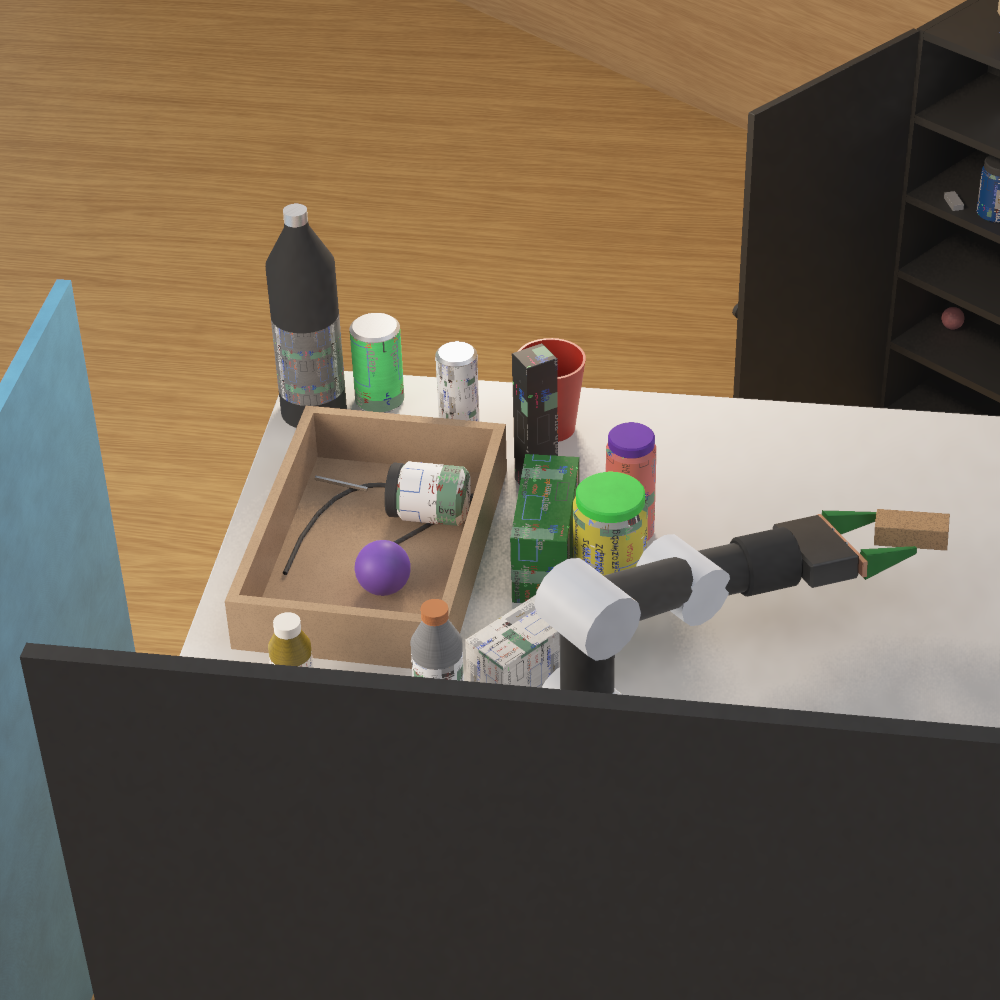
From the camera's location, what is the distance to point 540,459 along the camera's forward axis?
269.6 cm

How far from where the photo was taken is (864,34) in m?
4.916

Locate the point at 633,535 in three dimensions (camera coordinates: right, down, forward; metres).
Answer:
(0.155, 0.041, 2.567)

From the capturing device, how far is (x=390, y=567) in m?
2.614

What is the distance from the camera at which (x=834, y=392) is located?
427.7 centimetres

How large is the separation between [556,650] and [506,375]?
2092mm

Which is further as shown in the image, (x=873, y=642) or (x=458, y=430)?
(x=458, y=430)

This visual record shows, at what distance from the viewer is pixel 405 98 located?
548.6 centimetres

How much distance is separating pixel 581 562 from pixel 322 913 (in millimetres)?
443

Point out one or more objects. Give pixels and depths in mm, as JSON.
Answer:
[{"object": "box", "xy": [911, 529], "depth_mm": 2574}]

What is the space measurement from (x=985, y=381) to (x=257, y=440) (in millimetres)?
1425

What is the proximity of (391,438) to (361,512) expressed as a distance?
0.111 meters

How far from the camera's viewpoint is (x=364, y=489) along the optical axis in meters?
2.803

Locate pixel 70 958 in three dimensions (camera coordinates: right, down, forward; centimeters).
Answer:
(-62.7, 66.9, 323.4)

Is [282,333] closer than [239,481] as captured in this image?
Yes

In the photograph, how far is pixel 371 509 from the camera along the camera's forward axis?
278.4cm

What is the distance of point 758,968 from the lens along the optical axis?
2.198 metres

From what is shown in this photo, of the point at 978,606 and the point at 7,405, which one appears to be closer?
the point at 978,606
